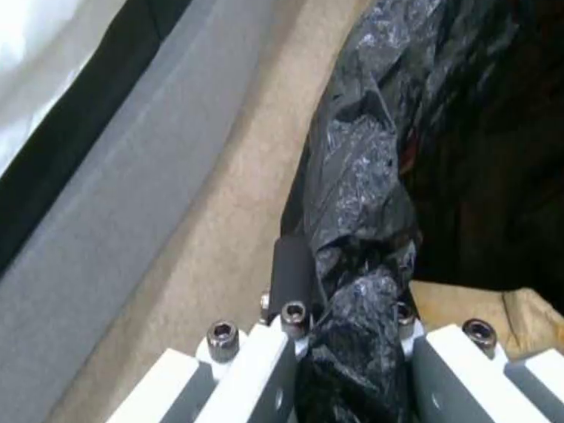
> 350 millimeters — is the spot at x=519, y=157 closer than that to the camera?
Yep.
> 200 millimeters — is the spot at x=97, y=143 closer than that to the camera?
Nope.
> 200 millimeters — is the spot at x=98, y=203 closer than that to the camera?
Nope.
